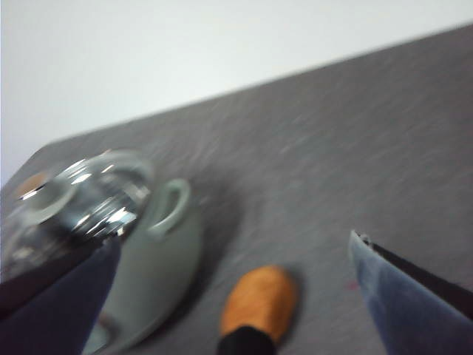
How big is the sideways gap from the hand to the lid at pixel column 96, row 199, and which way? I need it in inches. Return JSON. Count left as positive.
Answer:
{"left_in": 8.2}
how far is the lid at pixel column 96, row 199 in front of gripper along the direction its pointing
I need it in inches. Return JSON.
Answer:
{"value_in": 12.7}
